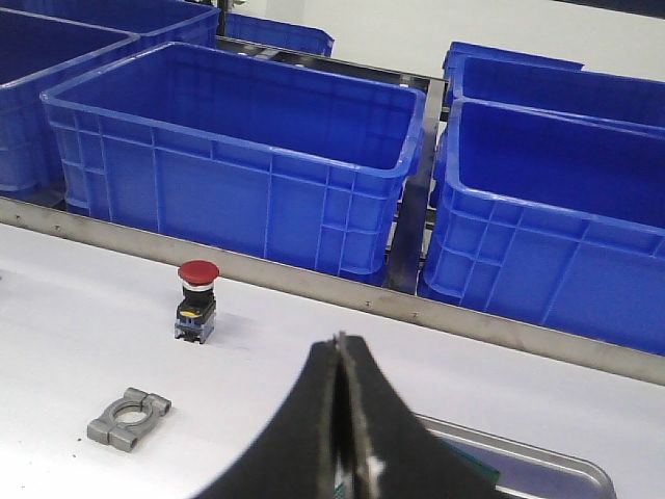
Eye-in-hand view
The spot at column 449, row 483 — depth? Tell me briefly. Roughly 0.06m from the viewpoint.
At what distance from the camera does the spot at column 101, row 481 appear? Tell me briefly. I'd estimate 0.36m.
Camera-to-spot at column 37, row 476 range? Tell me briefly. The depth is 0.36m.
